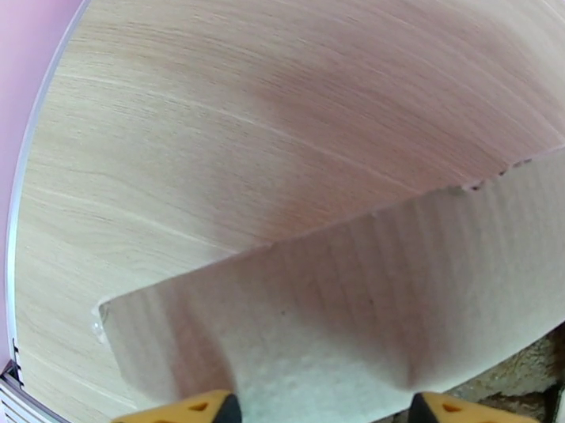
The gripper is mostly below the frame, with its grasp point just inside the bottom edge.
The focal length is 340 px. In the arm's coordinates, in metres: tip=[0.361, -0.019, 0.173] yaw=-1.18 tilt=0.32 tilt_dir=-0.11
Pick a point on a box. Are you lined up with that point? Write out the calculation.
Box: pixel (328, 323)
Where the gripper would land: (325, 393)
Error right in the picture ≈ 0.001 m
Error up in the picture ≈ 0.024 m
Picture right, in the arm's axes = (cos(yaw), sin(yaw)) = (cos(-1.18), sin(-1.18)) = (0.381, -0.925)
Picture up, in the arm's axes = (-sin(yaw), cos(yaw)) = (0.925, 0.381)
Move = error right × picture right + error up × picture up = 0.001 × (0.381, -0.925) + 0.024 × (0.925, 0.381) = (0.023, 0.008) m
New position = tip + move = (0.361, -0.019) + (0.023, 0.008) = (0.384, -0.011) m
Distance to move = √(0.023² + 0.008²) = 0.024 m
Lined up (within 0.02 m)? 0.024 ≥ 0.02, so no
